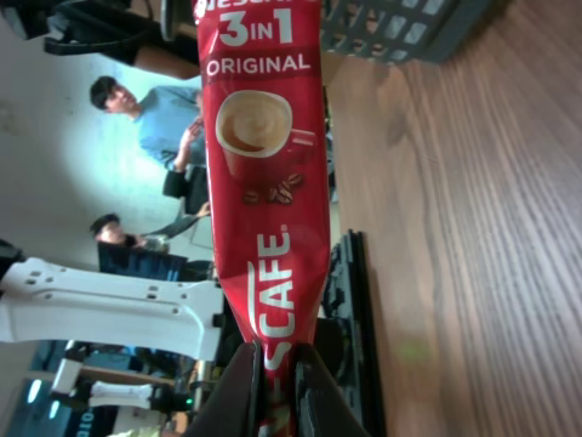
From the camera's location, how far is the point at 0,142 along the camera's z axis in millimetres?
2953

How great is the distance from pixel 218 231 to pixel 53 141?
3.49m

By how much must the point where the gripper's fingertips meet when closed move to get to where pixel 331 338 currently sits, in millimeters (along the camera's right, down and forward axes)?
(45, 90, 317)

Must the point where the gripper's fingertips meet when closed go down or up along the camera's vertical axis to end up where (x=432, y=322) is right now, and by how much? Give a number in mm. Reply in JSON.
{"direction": "down", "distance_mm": 55}

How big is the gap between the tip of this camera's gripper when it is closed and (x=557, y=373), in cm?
21.4

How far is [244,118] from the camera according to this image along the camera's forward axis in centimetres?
8.6

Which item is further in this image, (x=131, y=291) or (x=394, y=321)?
(x=394, y=321)

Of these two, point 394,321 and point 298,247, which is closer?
point 298,247

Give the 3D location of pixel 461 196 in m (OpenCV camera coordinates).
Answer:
(0.147, -0.019, 0.342)

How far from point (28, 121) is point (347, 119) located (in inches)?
122.20

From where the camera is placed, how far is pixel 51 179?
3.17 meters

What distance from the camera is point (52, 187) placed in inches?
126.22

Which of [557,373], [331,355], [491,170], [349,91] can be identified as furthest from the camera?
[349,91]

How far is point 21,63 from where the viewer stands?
2664 mm

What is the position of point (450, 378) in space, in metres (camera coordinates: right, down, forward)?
(0.124, 0.124, 0.309)

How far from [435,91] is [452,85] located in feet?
0.09

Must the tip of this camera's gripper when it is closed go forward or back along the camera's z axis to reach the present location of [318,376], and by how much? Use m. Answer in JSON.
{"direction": "back", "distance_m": 0.021}

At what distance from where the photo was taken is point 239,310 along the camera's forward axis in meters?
0.09

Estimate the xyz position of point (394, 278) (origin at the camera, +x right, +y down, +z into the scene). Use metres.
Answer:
(0.108, 0.063, 0.415)

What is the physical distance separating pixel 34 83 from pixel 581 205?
10.977 ft

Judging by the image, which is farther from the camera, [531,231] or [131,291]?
[131,291]

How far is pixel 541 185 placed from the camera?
0.877 feet

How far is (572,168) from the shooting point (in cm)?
24.8

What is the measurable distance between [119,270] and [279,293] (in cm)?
167.8

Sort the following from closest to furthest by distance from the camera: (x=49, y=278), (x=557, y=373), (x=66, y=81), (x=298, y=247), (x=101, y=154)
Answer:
(x=298, y=247)
(x=557, y=373)
(x=49, y=278)
(x=66, y=81)
(x=101, y=154)

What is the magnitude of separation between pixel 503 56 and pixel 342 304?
294mm

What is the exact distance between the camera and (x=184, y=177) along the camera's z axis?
3.00 metres
